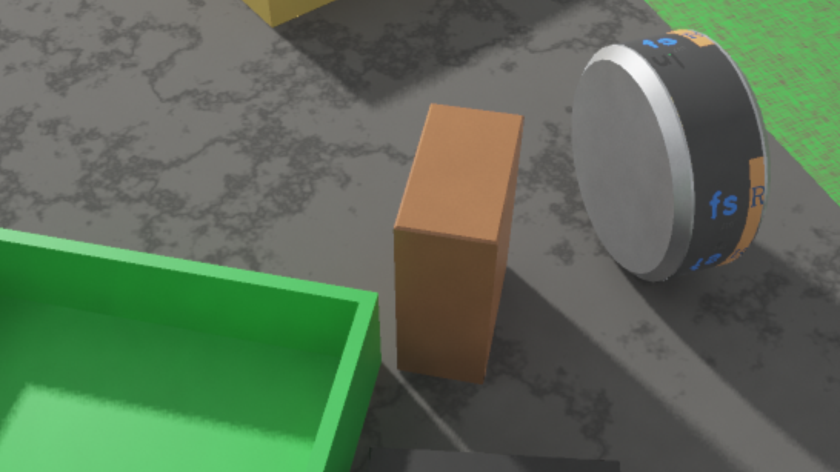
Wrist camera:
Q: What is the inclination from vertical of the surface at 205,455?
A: 90°.
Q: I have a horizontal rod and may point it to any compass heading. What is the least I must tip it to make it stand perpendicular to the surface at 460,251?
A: 0°.
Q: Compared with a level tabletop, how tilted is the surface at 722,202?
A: 67°.
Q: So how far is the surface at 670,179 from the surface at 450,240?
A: 7.9cm.
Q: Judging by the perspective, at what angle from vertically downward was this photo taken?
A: 42°.
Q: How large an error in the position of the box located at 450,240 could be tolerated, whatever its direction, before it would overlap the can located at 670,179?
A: 3.8cm.
